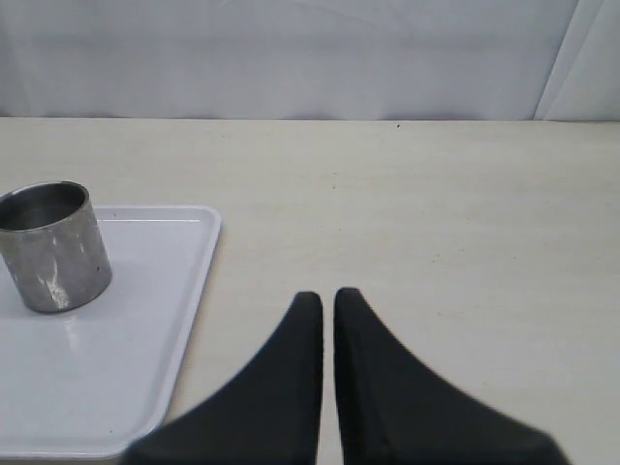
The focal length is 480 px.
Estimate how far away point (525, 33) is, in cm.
63.0
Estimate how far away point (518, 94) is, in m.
0.680
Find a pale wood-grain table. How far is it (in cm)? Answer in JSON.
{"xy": [436, 194], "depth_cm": 53.4}
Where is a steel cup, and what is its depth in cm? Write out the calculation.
Location: (53, 247)
Edges: (32, 185), (70, 309)
Size in pixels = √((70 − 32)² + (309 − 185)²) = 130 px
True size ≈ 10.5 cm
Depth = focal length × true size ÷ size in pixels = 480 × 10.5 ÷ 130 = 38.8 cm
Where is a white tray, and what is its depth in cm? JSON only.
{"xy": [146, 330], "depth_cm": 36.3}
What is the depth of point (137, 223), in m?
0.475
